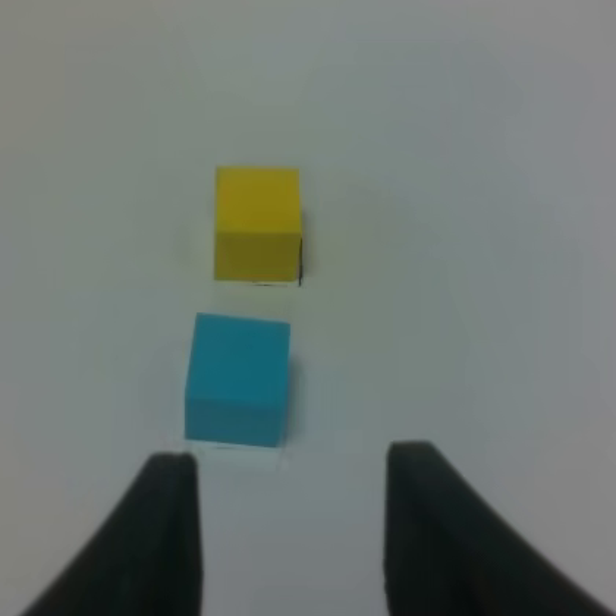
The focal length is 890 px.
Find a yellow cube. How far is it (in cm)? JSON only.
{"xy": [255, 225], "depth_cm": 41.3}
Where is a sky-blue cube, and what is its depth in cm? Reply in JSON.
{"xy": [239, 379], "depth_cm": 36.5}
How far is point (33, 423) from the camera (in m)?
0.382
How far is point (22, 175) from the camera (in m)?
0.469
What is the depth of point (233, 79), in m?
0.530
